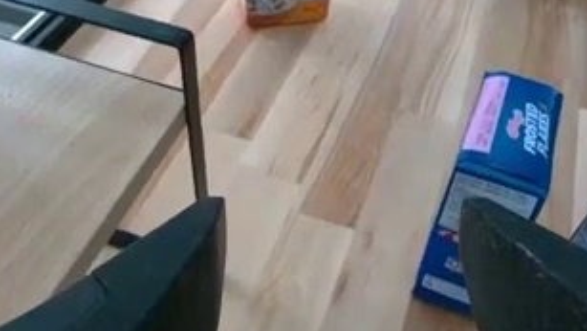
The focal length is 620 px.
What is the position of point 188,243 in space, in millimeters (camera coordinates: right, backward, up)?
(-14, -86, -11)

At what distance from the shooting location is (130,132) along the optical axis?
24.9 centimetres

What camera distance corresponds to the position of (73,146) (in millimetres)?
243

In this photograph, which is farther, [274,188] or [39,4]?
[274,188]

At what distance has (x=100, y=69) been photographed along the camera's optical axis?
0.892ft

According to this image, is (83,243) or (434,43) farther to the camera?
(434,43)

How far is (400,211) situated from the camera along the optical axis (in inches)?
16.32

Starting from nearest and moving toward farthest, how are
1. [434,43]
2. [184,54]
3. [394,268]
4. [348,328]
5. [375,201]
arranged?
[184,54], [348,328], [394,268], [375,201], [434,43]

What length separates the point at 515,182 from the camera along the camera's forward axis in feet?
0.906

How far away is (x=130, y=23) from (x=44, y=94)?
2.05 inches

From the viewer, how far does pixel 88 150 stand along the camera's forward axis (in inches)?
9.54

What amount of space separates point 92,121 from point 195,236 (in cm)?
18.0

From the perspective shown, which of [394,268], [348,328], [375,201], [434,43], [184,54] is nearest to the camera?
[184,54]

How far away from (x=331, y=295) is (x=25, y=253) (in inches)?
7.97

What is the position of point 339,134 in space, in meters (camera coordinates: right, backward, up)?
(0.034, -0.456, 0.023)

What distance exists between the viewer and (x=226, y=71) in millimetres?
494

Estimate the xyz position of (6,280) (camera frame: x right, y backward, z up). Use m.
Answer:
(-0.094, -0.205, -0.037)

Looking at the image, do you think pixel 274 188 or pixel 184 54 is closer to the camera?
pixel 184 54

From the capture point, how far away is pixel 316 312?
1.199 feet

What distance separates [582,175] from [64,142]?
0.356 m

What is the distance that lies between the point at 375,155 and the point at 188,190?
0.134 meters

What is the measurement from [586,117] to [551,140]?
22.1cm

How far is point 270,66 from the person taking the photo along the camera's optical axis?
1.647ft
